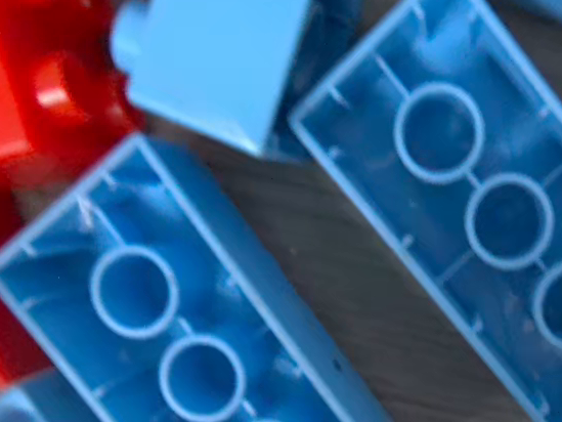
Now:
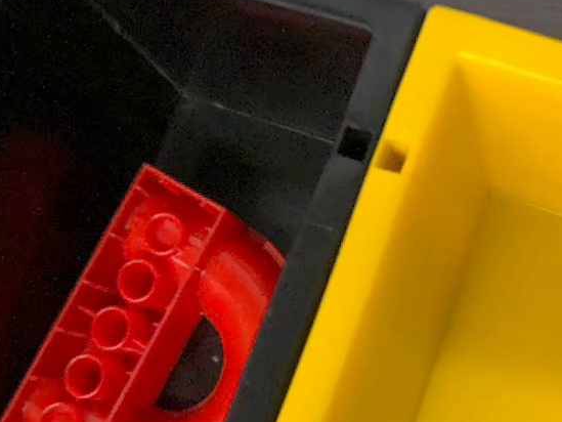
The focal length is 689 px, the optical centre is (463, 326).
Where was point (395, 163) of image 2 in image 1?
out of view
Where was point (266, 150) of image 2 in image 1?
out of view
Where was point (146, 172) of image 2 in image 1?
out of view
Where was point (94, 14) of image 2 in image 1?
out of view
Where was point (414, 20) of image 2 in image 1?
out of view
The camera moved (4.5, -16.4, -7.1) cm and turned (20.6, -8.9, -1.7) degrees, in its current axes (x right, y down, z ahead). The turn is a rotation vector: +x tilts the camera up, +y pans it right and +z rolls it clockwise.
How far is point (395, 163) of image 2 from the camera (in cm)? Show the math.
In image 1: out of view, so can't triangulate
Depth ~ 15.3 cm
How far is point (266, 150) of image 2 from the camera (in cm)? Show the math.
In image 1: out of view, so can't triangulate
Depth ~ 24.2 cm
